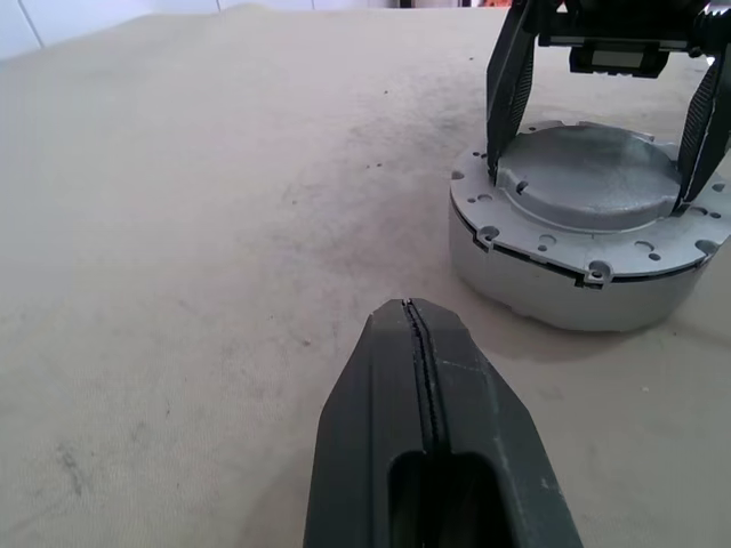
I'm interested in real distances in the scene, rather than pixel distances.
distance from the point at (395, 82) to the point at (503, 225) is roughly 262 millimetres
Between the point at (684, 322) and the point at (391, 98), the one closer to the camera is the point at (684, 322).
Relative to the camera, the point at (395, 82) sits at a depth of 377 millimetres.
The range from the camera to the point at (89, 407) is 145 millimetres.
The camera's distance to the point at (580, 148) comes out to 183 millimetres.
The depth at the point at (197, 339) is 164 millimetres.
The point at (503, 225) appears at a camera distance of 159 millimetres.
